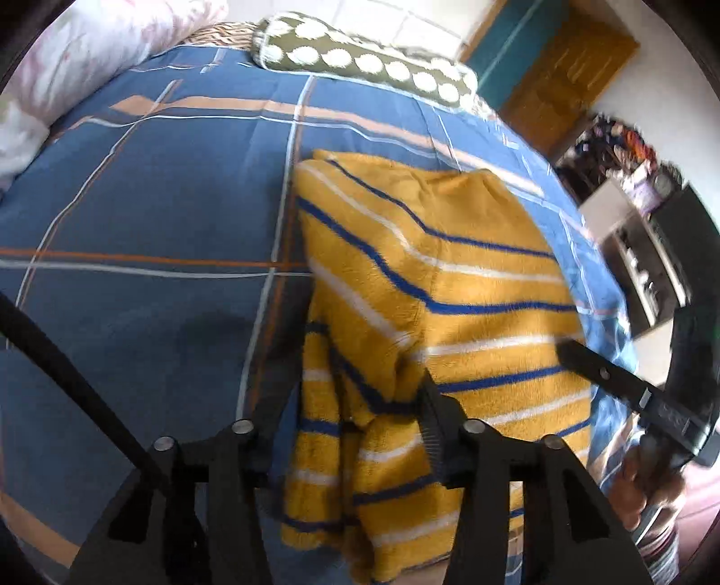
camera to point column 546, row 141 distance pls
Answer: About 176.2 cm
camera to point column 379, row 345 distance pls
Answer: About 11.0 cm
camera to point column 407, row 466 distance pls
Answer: About 10.4 cm
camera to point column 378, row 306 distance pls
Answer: About 11.4 cm
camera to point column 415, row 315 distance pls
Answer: About 11.1 cm
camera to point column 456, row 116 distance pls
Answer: About 42.0 cm
